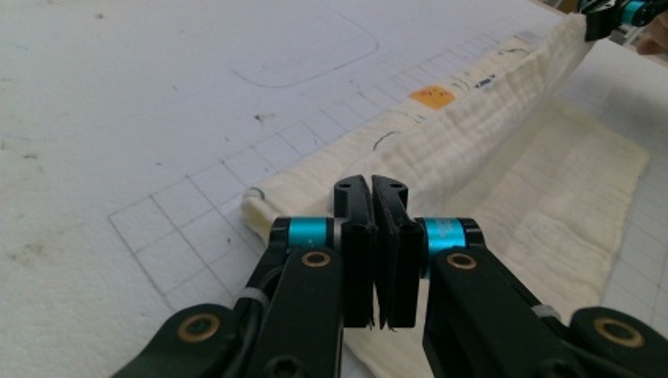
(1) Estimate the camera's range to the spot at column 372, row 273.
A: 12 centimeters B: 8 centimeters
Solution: B: 8 centimeters
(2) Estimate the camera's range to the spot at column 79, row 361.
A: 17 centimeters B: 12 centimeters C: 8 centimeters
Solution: B: 12 centimeters
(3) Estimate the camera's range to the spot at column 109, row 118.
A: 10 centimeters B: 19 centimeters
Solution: B: 19 centimeters
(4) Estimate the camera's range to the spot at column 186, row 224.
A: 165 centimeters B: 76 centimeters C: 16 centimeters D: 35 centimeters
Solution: C: 16 centimeters
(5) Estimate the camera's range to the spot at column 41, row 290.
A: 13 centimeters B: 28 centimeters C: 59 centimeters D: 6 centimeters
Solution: A: 13 centimeters
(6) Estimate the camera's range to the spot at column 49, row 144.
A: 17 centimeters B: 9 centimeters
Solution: A: 17 centimeters
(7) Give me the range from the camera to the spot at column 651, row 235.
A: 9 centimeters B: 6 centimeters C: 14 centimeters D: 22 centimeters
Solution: D: 22 centimeters
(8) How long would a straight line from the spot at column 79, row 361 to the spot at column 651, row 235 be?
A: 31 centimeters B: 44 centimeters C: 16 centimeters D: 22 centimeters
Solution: A: 31 centimeters
